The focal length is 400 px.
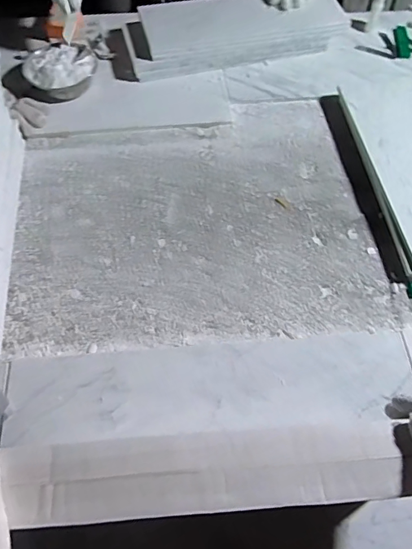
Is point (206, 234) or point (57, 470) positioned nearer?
point (57, 470)

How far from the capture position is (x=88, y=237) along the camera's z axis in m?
0.73

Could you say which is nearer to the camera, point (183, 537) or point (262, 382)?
point (183, 537)

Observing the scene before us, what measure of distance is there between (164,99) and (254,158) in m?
0.26

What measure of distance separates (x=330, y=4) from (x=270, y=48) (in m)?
0.17

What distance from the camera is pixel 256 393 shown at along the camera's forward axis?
0.59 metres

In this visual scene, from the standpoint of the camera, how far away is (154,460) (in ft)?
1.33

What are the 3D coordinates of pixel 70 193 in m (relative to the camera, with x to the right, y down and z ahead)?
(-0.260, -0.154, 0.781)

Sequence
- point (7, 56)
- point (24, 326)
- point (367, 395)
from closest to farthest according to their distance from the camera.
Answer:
point (367, 395) → point (24, 326) → point (7, 56)

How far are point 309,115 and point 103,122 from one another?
45.0cm

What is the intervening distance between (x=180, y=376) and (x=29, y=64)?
0.74 m

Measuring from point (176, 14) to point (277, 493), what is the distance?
36.49 inches

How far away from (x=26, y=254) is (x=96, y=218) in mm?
138

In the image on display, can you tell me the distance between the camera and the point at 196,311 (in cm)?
66.3

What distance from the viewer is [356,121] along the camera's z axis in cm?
83.6

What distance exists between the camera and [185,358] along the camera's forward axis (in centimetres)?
62.2

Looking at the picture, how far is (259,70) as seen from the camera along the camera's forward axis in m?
0.95

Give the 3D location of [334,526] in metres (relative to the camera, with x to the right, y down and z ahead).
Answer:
(0.168, 0.329, 0.509)

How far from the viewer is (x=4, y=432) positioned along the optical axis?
558 millimetres

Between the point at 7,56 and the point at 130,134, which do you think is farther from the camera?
the point at 7,56

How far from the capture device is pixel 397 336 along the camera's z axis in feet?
2.10

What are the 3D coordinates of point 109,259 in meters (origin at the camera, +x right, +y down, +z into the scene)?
(-0.170, -0.026, 0.711)

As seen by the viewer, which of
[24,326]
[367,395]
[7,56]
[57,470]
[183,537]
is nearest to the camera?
[57,470]
